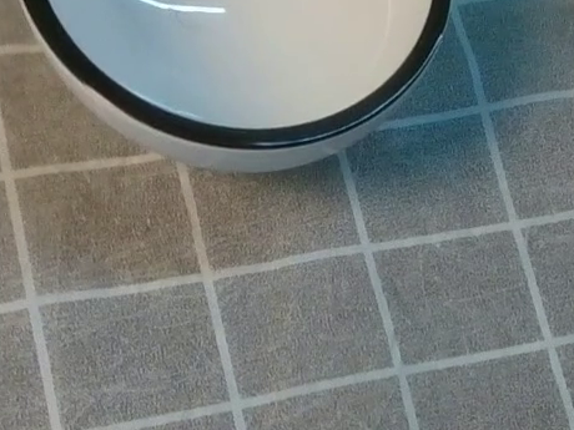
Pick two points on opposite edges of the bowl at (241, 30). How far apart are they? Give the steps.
Actual size ~ 10.1 cm
Edges: (40, 42), (438, 42)
Size in pixels = 438 - 40 = 398 px
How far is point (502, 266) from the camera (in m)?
0.341
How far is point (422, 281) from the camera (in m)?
0.334
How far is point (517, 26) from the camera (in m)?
0.363
